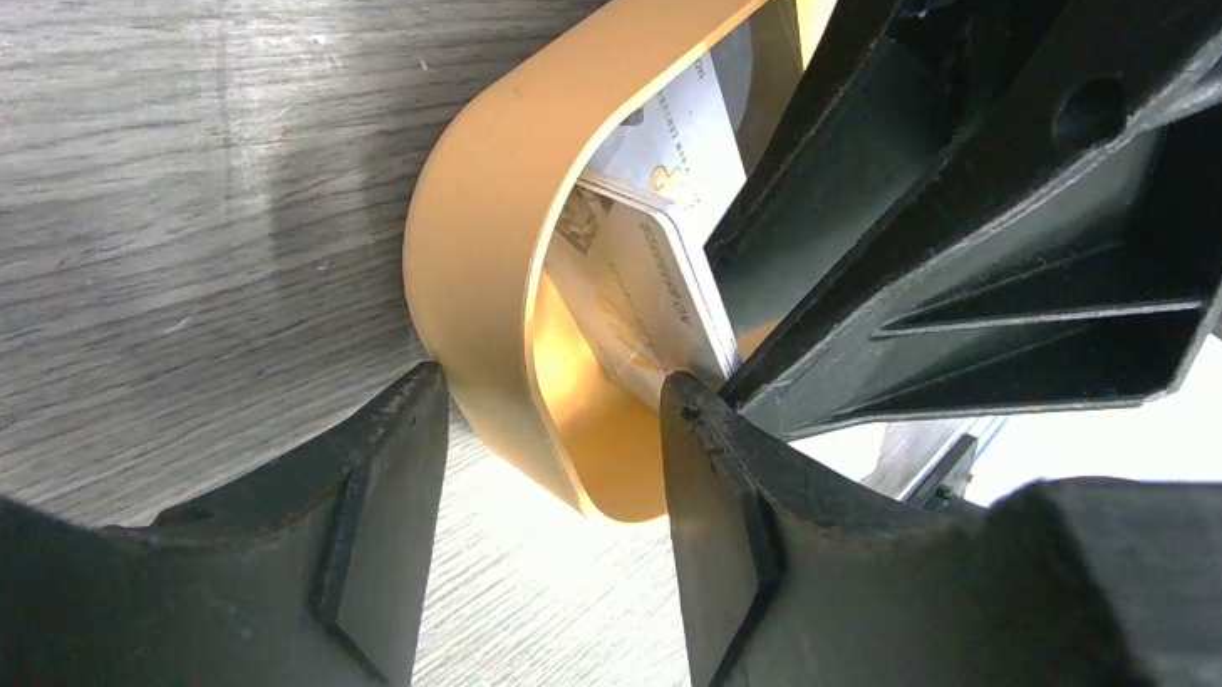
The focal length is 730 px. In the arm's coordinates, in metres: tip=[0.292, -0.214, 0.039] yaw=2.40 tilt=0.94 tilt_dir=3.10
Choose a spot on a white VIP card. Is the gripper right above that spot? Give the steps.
White VIP card: pixel (629, 272)
Spot straight below the gripper: (471, 342)
Offset right in the picture ~ 0.007 m
Offset up in the picture ~ 0.024 m
Picture right, in the arm's axes = (cos(yaw), sin(yaw)) = (cos(2.40), sin(2.40)) = (-0.737, 0.675)
Picture up, in the arm's axes = (-sin(yaw), cos(yaw)) = (-0.675, -0.737)
Move = offset right * picture right + offset up * picture up = 0.007 * (-0.737, 0.675) + 0.024 * (-0.675, -0.737) = (-0.021, -0.013) m
New position = tip + move = (0.292, -0.214) + (-0.021, -0.013) = (0.271, -0.227) m
Length of the move = sqrt((-0.021)**2 + (-0.013)**2) = 0.025 m
Lined up (within 0.02 m)? 0.025 >= 0.02, so no
